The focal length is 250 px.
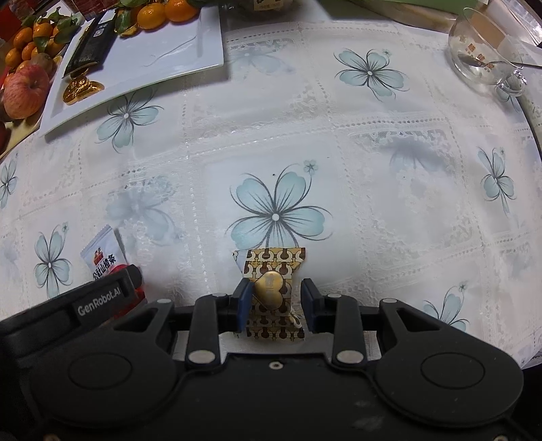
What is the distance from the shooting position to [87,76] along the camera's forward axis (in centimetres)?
21.1

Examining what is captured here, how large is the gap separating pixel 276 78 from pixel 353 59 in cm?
8.8

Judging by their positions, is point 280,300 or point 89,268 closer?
point 280,300

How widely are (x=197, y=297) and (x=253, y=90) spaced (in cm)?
18.6

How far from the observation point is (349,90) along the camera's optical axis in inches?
8.24

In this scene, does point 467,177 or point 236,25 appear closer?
point 467,177

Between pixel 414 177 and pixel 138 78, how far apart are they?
279 mm

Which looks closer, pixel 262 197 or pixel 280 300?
pixel 280 300

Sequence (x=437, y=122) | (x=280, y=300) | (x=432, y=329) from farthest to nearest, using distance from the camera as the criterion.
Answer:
(x=437, y=122) > (x=280, y=300) > (x=432, y=329)

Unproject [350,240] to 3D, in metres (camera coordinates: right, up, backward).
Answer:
(0.057, -0.013, -0.192)

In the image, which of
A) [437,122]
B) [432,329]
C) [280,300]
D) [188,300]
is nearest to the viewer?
[432,329]

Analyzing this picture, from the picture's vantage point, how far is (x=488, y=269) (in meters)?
0.18

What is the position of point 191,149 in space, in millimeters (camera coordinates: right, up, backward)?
(-74, 63, -201)

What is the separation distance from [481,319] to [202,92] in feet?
1.16

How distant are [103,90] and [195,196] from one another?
0.543 ft

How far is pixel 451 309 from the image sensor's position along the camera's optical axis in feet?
0.60

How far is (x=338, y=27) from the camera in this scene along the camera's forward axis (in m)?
0.22

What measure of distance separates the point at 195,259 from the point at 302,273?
8.4 centimetres

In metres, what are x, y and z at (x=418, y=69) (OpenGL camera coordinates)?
(0.160, 0.176, -0.216)

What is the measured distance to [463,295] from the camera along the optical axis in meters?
0.18

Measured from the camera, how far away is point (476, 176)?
0.652 feet

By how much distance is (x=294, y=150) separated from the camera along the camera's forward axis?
0.661 feet

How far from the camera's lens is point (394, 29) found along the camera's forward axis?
0.23 meters
